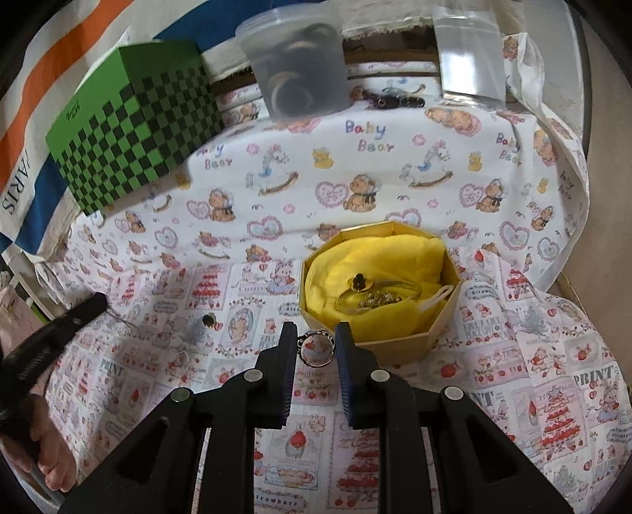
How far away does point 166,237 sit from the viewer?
24.9cm

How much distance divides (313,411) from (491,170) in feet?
0.804

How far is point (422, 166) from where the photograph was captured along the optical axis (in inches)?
6.78

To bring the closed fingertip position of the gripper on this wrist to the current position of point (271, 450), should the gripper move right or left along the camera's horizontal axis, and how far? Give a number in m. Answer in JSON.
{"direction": "left", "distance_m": 0.032}

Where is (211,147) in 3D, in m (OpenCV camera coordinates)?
(-0.092, -0.105, 0.181)

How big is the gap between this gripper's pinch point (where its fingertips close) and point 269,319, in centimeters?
9.6

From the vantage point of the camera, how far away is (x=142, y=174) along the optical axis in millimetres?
165

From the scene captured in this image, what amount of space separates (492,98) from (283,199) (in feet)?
0.787

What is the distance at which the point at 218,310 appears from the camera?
23.4 cm

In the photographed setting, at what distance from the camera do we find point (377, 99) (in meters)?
0.167

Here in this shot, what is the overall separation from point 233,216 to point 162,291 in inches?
5.91

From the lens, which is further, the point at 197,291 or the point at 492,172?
the point at 197,291

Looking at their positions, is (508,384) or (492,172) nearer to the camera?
(508,384)

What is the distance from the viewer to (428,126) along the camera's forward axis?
0.485 feet

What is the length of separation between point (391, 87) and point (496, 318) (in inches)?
10.09

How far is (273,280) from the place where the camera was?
0.805 ft

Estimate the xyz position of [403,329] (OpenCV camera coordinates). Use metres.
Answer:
(0.052, 0.038, 0.135)

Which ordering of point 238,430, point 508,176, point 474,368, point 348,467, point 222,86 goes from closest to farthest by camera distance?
point 238,430 < point 348,467 < point 474,368 < point 508,176 < point 222,86

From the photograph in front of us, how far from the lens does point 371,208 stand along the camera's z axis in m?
0.209

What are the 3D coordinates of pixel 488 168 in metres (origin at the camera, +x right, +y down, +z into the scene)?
(0.152, -0.086, 0.161)

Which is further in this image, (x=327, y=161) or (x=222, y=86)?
(x=222, y=86)

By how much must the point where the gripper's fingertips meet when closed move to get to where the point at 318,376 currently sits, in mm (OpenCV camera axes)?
(0, 45, 38)

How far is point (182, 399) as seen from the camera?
0.060m

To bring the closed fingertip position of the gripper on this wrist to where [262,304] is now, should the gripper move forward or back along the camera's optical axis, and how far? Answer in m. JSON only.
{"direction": "forward", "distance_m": 0.097}

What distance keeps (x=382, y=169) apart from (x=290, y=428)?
208 mm

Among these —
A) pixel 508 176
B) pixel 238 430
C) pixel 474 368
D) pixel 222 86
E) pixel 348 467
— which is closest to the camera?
pixel 238 430

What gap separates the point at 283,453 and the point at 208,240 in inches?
8.68
